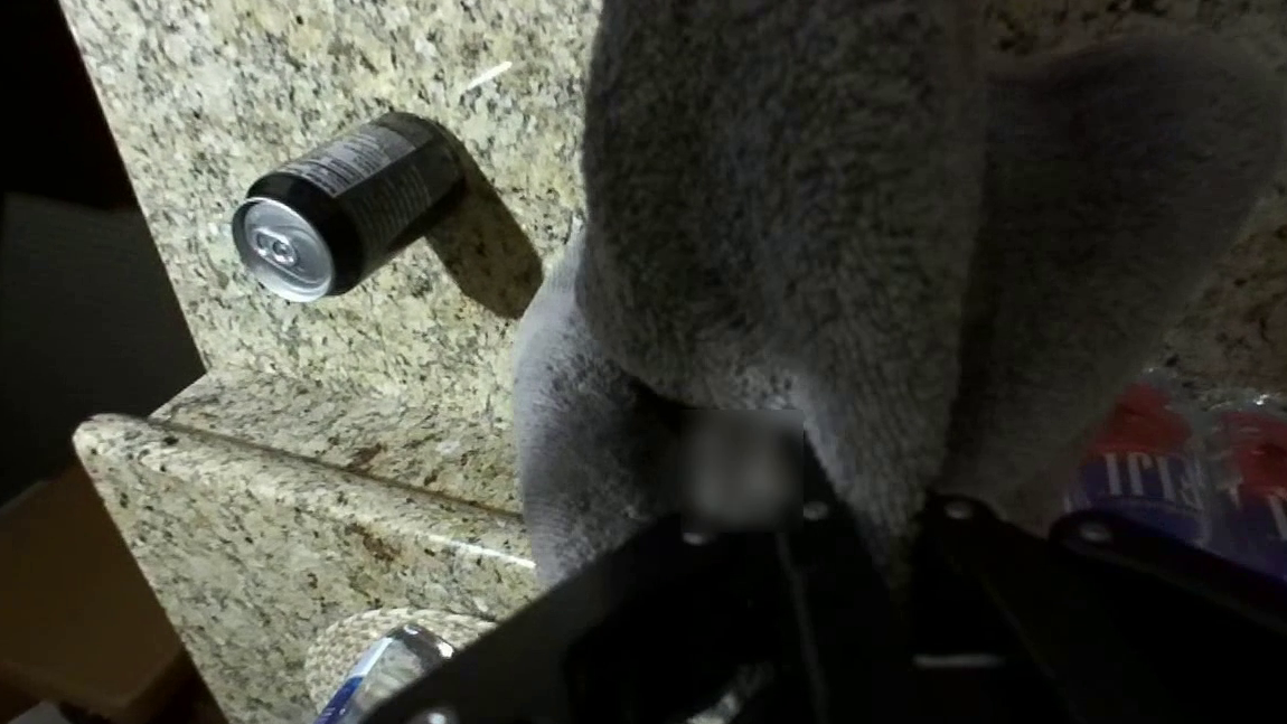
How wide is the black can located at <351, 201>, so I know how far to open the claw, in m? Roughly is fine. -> 0.06 metres
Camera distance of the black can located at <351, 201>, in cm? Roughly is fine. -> 39 centimetres
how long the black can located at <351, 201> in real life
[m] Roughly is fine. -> 0.13 metres
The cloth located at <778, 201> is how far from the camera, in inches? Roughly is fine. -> 6 inches
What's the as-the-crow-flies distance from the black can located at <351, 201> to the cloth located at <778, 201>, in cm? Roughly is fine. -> 31 centimetres
